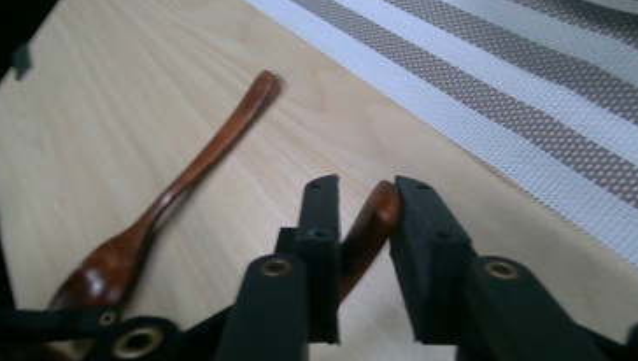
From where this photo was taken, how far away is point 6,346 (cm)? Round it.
15 cm
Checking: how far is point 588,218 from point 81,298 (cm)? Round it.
24 cm
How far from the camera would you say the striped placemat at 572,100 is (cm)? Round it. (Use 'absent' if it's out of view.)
13 cm
